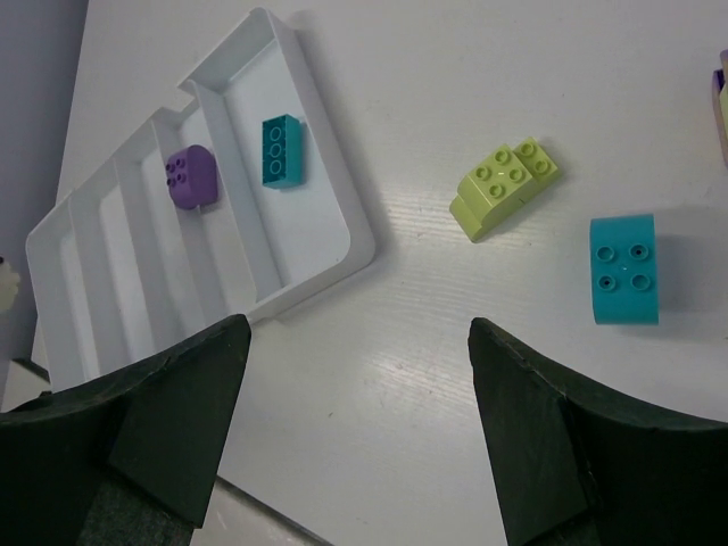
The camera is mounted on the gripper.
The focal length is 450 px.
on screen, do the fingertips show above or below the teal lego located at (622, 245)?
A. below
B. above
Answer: A
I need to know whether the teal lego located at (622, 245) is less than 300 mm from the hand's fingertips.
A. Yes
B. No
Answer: A
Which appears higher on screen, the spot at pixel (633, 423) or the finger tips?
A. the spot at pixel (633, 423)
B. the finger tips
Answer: B
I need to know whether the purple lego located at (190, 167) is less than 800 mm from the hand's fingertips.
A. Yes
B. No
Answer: A
